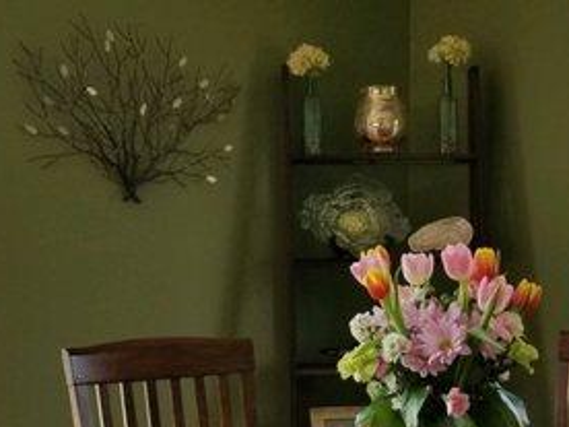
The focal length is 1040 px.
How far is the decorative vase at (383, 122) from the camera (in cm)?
316.4
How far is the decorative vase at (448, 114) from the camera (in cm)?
321.5
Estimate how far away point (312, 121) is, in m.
3.148
